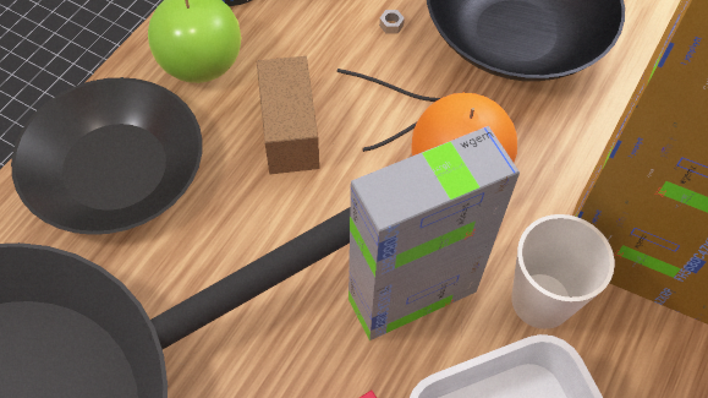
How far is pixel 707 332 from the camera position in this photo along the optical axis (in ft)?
1.939

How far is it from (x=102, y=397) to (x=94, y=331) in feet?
0.164

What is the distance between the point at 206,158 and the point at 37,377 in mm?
211

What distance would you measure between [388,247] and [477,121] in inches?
6.75

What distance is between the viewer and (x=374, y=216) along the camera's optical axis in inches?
17.36

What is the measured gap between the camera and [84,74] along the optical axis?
1520 mm

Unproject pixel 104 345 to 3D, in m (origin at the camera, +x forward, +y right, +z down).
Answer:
(0.576, -0.178, 0.105)

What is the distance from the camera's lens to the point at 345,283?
607 mm

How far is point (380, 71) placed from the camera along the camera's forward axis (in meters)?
0.710

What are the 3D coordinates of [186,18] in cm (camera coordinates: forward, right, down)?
(64.5, -13.3, -14.3)

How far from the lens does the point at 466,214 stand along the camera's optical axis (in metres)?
0.473

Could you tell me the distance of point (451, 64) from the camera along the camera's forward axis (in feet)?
2.346

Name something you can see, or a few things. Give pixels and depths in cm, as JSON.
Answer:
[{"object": "plate", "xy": [106, 156], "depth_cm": 65.7}, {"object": "bowl", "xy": [525, 4], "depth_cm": 74.7}, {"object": "box", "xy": [426, 229], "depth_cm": 46.4}]

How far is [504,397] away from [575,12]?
1.203 feet

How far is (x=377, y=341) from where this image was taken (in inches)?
23.01
